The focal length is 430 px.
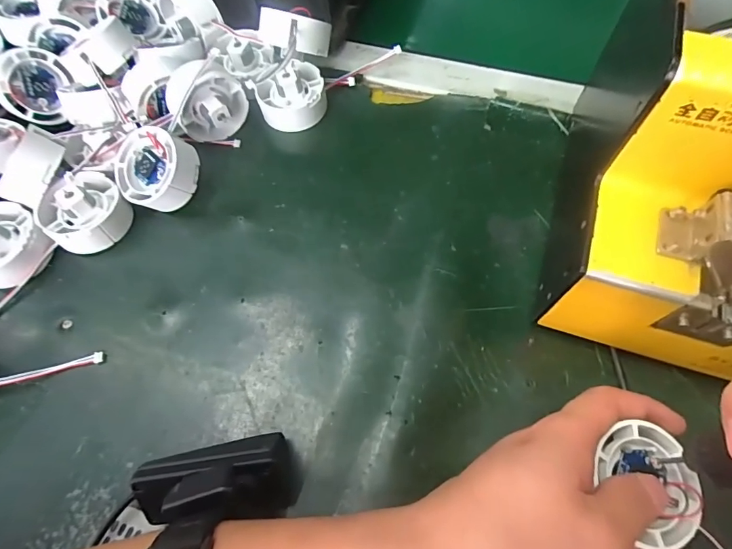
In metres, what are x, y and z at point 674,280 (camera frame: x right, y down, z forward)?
(0.140, 0.003, 0.197)

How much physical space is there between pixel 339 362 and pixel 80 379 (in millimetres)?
157

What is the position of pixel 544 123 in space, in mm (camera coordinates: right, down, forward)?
(140, -118, 339)

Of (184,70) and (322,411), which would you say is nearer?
(322,411)

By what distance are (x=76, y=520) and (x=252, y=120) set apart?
0.945 feet

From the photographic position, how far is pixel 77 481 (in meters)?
0.241

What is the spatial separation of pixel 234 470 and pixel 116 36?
31.7cm

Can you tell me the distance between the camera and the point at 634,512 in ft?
0.565

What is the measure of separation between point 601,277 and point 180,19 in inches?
14.46

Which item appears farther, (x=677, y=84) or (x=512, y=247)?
(x=512, y=247)

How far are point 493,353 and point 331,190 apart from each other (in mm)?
162

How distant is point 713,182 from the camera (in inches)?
7.88

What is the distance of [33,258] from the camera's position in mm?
291

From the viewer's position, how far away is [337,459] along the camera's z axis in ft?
0.778

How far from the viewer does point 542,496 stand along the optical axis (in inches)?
6.20

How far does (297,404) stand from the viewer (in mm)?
256

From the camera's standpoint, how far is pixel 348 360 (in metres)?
0.263

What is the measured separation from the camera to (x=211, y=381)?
0.853 feet

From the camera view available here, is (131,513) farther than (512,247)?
No

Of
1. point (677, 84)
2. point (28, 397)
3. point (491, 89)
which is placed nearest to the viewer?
point (677, 84)

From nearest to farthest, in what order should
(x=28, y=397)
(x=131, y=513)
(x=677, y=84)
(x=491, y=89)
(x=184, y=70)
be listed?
(x=677, y=84), (x=131, y=513), (x=28, y=397), (x=184, y=70), (x=491, y=89)

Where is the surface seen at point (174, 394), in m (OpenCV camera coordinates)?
(-0.114, 0.072, 0.259)

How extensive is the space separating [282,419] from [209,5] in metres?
0.330
